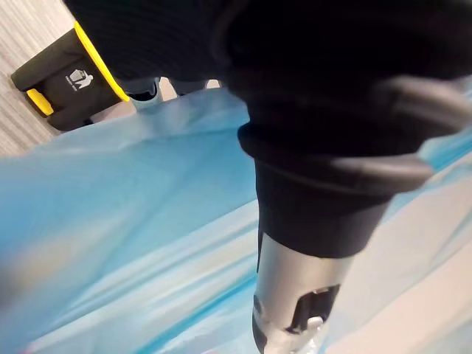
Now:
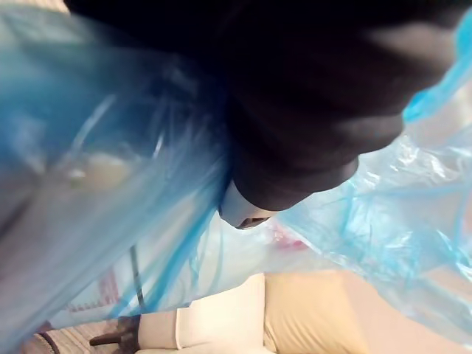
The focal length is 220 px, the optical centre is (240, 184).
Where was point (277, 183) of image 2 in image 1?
moved
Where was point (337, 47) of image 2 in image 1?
on the gripper
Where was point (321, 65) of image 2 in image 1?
on the gripper
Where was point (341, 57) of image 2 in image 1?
on the gripper
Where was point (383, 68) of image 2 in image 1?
on the gripper
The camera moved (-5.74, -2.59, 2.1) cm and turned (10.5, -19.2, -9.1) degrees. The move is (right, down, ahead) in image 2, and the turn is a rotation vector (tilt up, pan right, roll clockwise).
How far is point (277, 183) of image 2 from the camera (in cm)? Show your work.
In image 1: it moved, so can't triangulate
Depth ≈ 7.0 cm
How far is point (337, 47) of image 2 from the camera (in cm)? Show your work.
In image 1: it moves with the camera, so can't triangulate
Depth ≈ 3.7 cm
